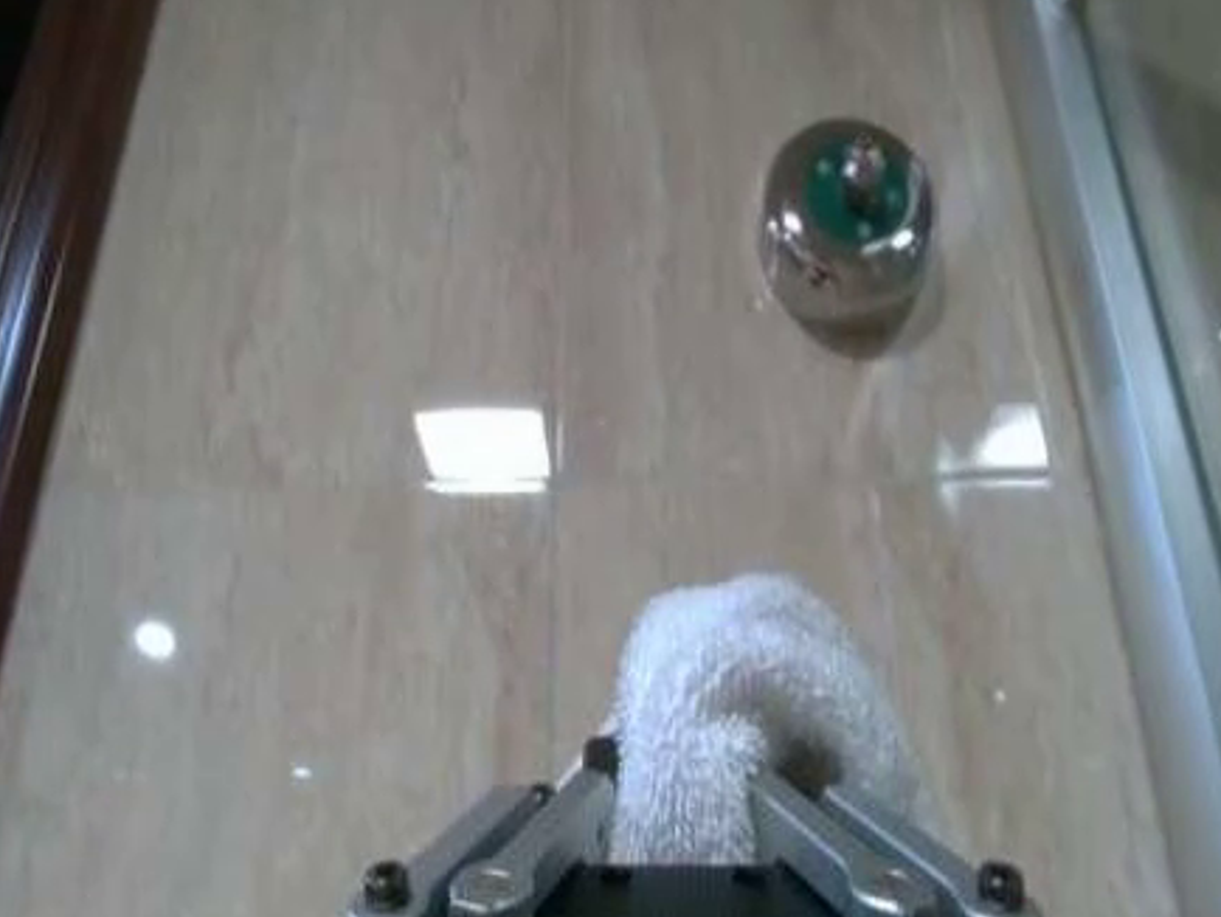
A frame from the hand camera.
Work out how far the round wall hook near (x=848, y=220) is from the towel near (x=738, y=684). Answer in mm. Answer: Straight line: 326mm.
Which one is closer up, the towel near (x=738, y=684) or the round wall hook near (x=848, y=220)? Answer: That would be the towel.
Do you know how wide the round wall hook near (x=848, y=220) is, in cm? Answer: 9cm wide.
